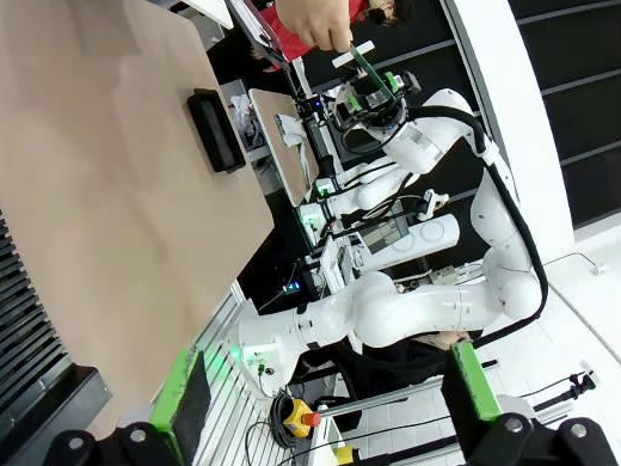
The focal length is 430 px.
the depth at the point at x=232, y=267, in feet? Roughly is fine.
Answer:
3 feet
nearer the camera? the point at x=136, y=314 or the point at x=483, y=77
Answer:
The point at x=136, y=314
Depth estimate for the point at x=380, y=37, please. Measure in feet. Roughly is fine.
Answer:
14 feet
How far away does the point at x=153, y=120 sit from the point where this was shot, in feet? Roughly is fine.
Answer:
2 feet
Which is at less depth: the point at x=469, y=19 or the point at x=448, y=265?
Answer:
The point at x=469, y=19
